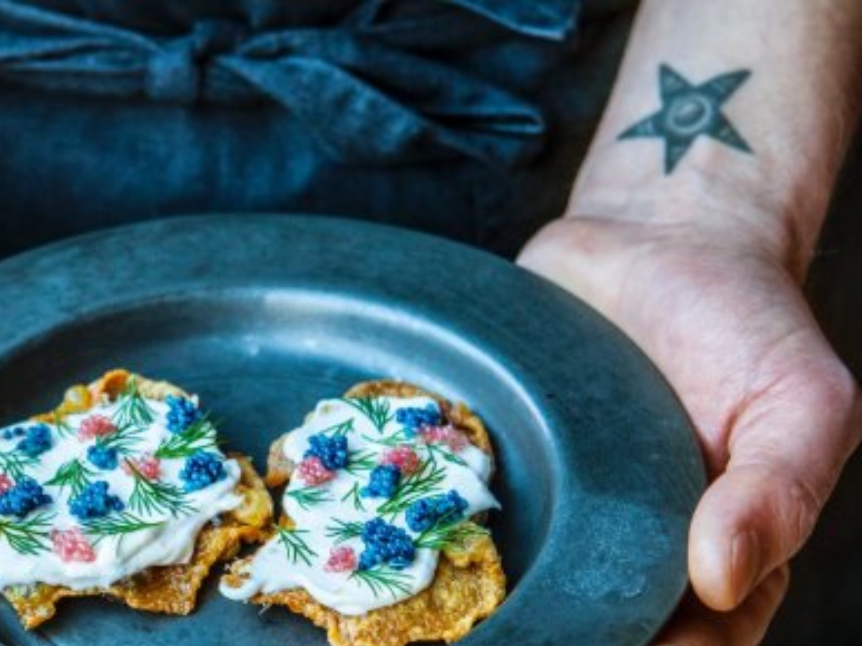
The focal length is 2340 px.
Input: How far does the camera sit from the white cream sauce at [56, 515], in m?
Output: The white cream sauce at [56, 515] sits about 0.658 meters away.
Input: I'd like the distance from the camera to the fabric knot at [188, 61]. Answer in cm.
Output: It's 74.6 centimeters away.
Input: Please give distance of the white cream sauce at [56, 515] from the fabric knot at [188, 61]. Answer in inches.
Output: Around 6.6 inches, point to point.
